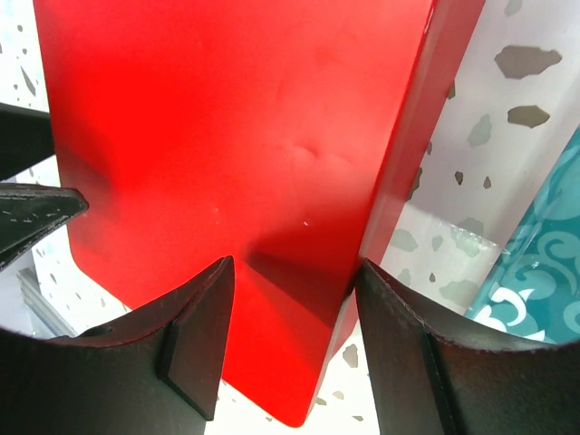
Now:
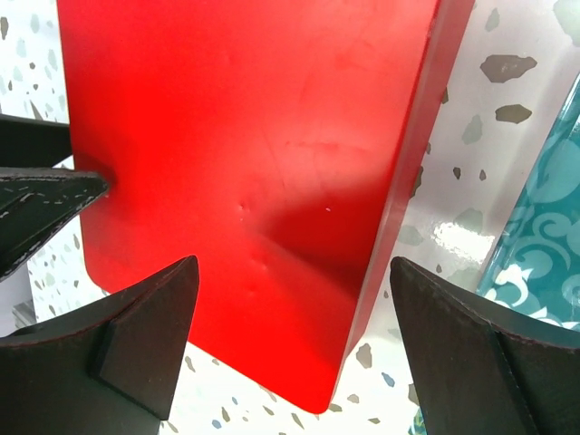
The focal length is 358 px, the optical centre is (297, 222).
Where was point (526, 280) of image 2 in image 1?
[524, 300]
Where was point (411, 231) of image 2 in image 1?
[405, 236]
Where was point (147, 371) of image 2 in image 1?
on the gripper
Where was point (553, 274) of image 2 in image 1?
[555, 297]
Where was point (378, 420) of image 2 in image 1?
[361, 418]
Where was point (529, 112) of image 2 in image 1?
[547, 116]
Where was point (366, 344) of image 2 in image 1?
[353, 345]
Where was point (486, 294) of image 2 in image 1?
[480, 311]
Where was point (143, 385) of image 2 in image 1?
on the gripper
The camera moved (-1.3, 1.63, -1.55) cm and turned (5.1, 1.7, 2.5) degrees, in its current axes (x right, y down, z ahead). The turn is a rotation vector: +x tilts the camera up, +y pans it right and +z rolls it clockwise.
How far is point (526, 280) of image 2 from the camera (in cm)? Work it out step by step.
In image 1: (524, 300)
Lens distortion: small
Without the rotation = (524, 300) rotated by (-5.1, -1.7, -2.5) degrees = (518, 322)
Shift in y = 322 - 280 = 42 px
Pixels from centre = 322 - 222 = 100 px
Depth = (focal length × move down - pixels from centre × move ahead) / shift = (358 × 1.63 - 100 × (-1.55)) / 42 = (583.54 - (-155)) / 42 = 738.54 / 42 = 17.6 cm
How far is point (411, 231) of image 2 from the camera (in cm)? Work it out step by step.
In image 1: (405, 236)
Lens distortion: small
Without the rotation = (405, 236) rotated by (-5.1, -1.7, -2.5) degrees = (395, 263)
Shift in y = 263 - 231 = 32 px
Pixels from centre = 263 - 222 = 41 px
Depth = (focal length × move down - pixels from centre × move ahead) / shift = (358 × 1.63 - 41 × (-1.55)) / 32 = (583.54 - (-63.55)) / 32 = 647.09 / 32 = 20.2 cm
